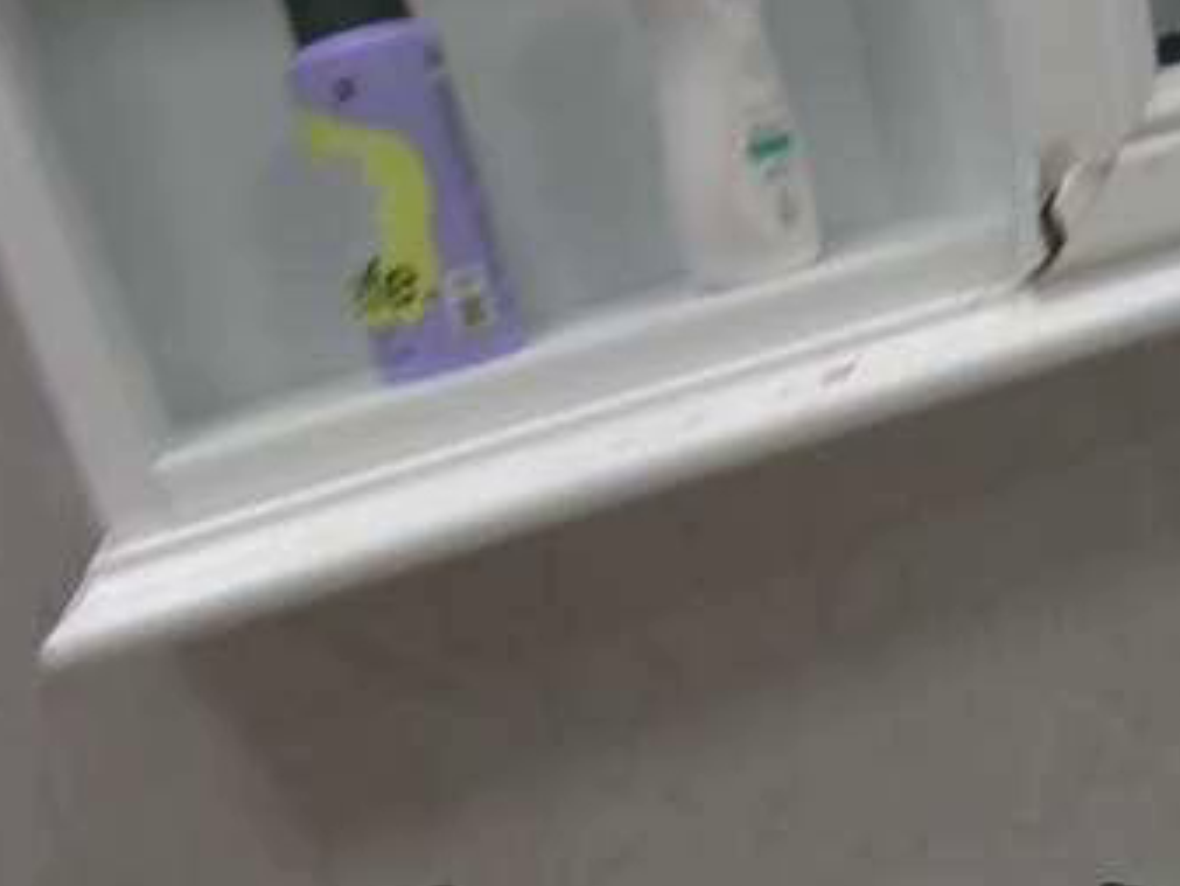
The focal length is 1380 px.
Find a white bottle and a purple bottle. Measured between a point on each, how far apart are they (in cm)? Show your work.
White bottle: at (709, 29), depth ≈ 39.6 cm
Purple bottle: at (397, 159), depth ≈ 37.6 cm
Gap across the image ≈ 9.6 cm
Depth gap = 39.6 - 37.6 = 2.0 cm
Total distance = √(gap across the image² + depth gap²) = √(9.6² + 2.0²) = 9.8 cm
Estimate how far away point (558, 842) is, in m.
0.533
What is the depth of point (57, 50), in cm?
41.8
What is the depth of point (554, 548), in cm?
50.3
